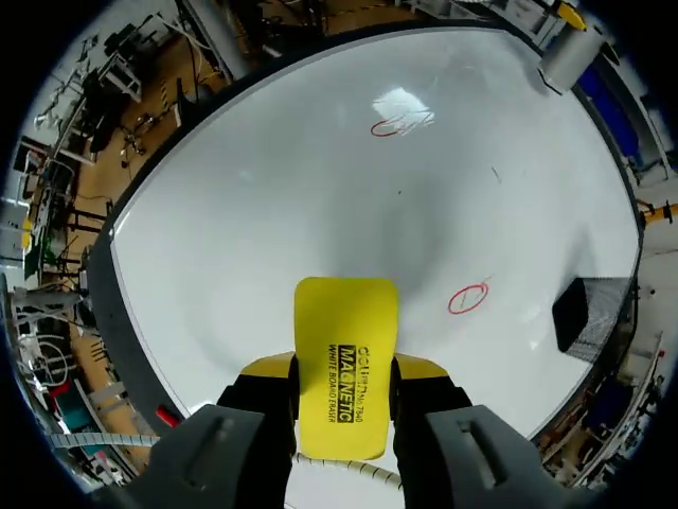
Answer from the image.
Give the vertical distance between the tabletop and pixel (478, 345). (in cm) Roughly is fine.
0 centimetres

